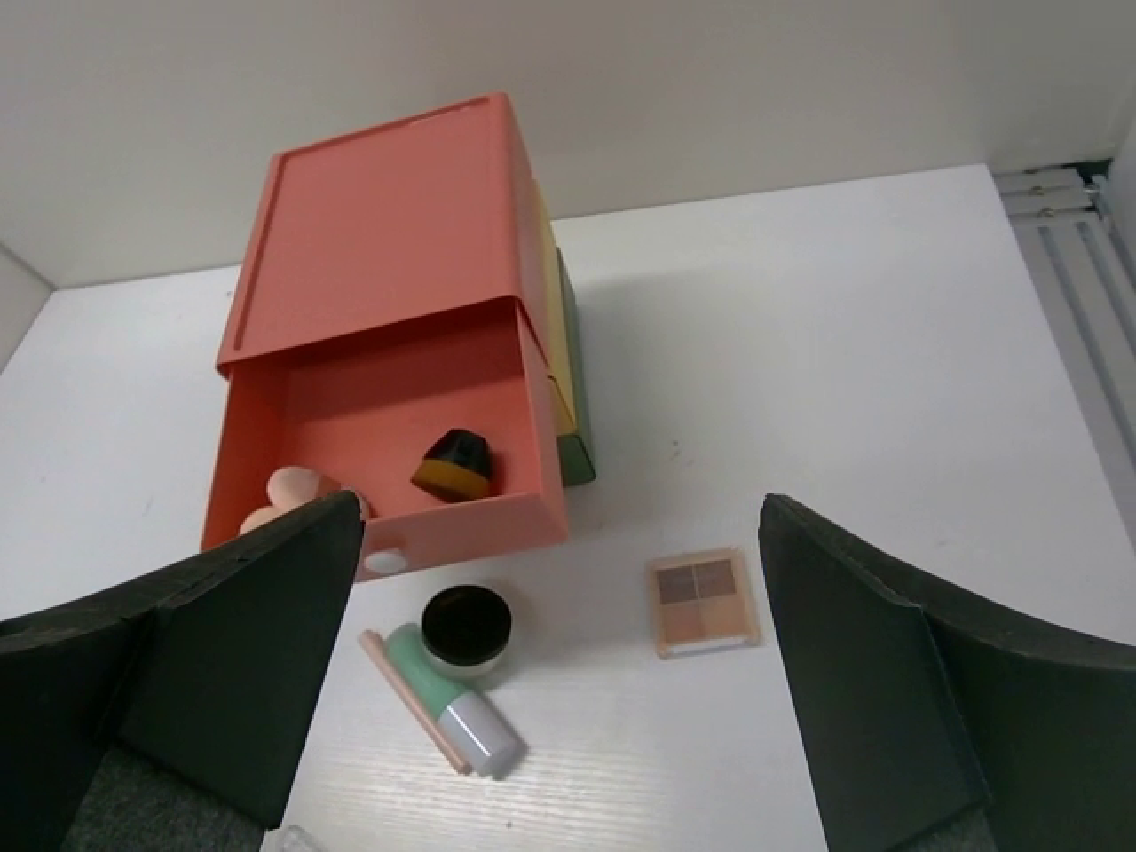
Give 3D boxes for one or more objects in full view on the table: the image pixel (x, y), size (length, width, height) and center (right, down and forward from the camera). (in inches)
- green silver bottle: [464, 717]; [4.7, 1.3, 1.1]; [-3.1, 7.3, 18.7] in

